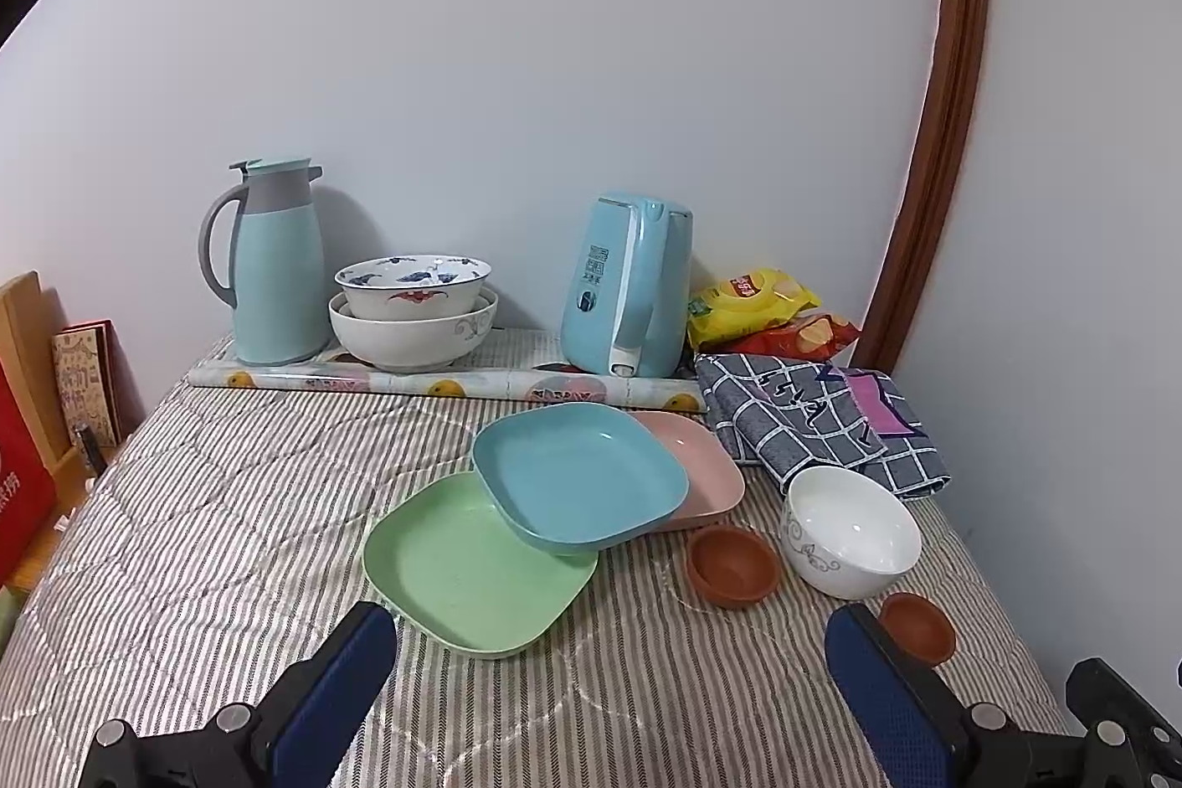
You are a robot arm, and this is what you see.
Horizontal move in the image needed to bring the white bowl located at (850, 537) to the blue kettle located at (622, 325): left.
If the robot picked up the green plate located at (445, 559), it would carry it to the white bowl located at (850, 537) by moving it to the right in the frame.
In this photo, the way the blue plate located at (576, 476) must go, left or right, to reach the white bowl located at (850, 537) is right.
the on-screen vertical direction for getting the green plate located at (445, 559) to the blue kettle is up
